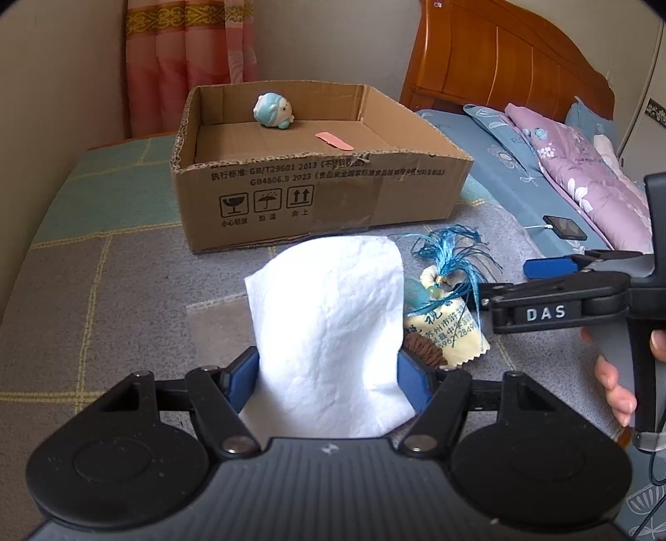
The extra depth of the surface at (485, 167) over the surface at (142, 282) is 546 mm.
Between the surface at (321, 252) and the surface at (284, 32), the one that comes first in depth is the surface at (321, 252).
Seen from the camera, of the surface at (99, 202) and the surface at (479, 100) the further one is the surface at (479, 100).
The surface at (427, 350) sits 164 mm from the camera.
